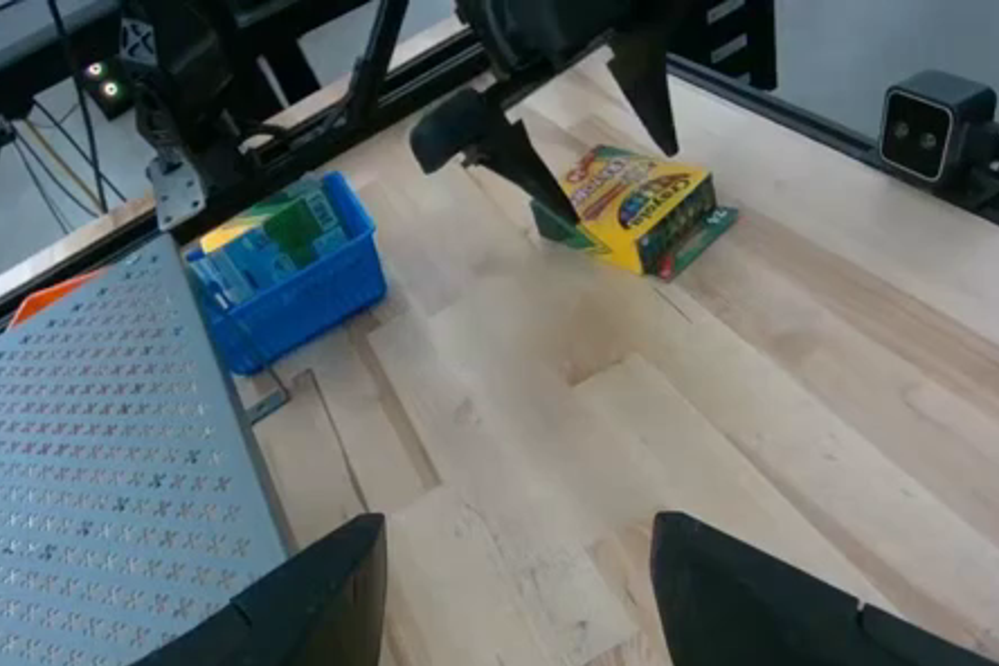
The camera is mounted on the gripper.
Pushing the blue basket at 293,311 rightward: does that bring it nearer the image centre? yes
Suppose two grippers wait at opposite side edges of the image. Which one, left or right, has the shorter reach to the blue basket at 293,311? left
